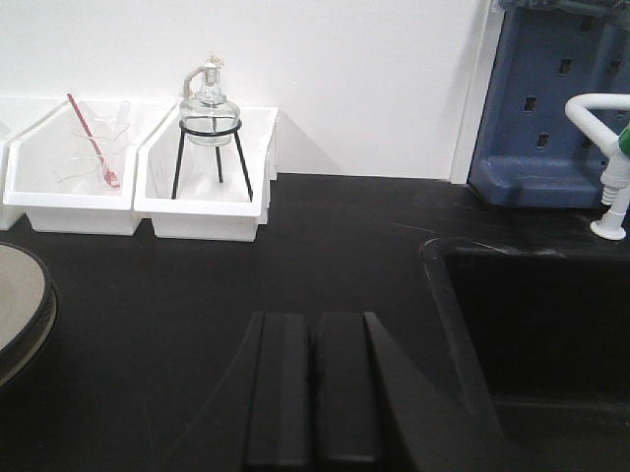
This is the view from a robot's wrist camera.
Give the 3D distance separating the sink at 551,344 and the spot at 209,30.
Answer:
67 cm.
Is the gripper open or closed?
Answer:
The gripper looks closed, with its dark fingers together at the bottom of the picture.
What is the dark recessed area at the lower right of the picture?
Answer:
A black sink basin
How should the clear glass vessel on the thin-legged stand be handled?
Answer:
Grip it gently and keep it upright, since glass can break easily.
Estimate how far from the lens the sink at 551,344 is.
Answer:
71 cm.
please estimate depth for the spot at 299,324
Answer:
11 cm.
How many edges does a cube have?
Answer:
Twelve edges
